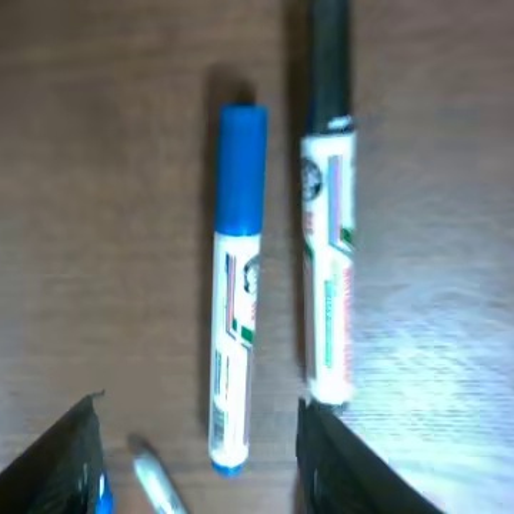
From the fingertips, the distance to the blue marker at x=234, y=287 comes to 2.5 inches.
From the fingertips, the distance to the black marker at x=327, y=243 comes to 2.9 inches.
